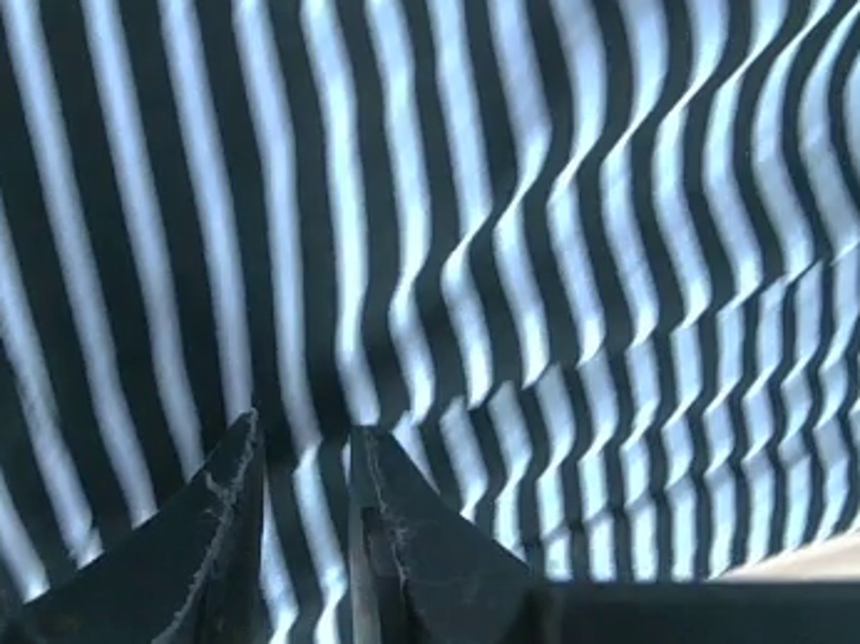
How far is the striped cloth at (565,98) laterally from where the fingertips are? right 4.0 centimeters
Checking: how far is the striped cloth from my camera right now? 15.1 centimeters
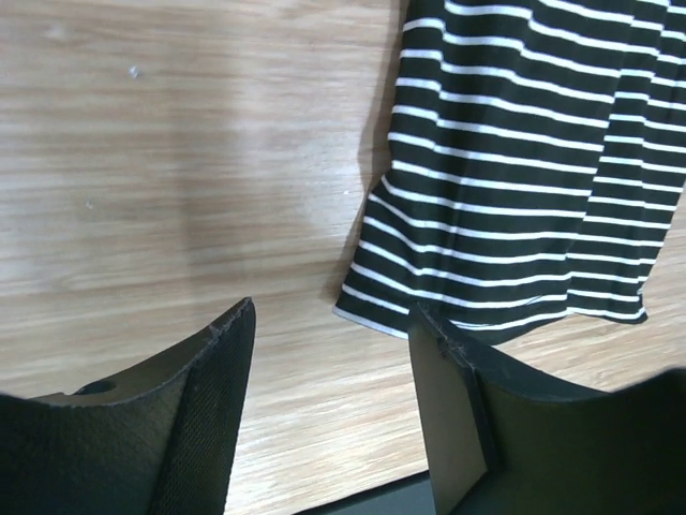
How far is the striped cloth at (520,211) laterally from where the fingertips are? right 7.6 centimeters
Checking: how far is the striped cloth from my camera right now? 17.2 centimeters
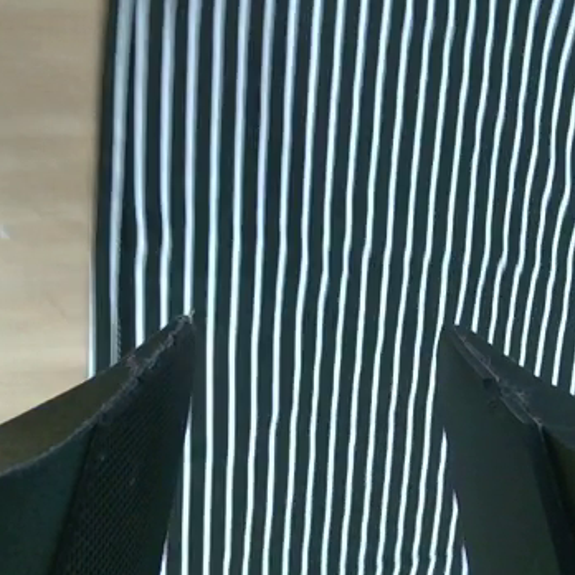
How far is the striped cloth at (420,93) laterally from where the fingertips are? right 4.1 centimeters
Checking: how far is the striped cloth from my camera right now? 27.9 centimeters
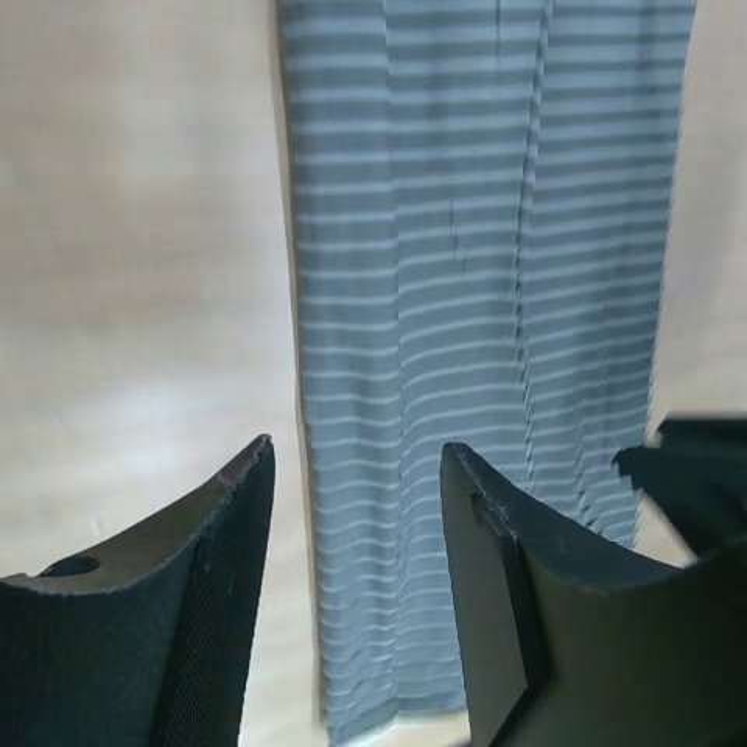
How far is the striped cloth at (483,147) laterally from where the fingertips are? right 4.7 centimeters
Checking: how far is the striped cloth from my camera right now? 23.9 centimeters
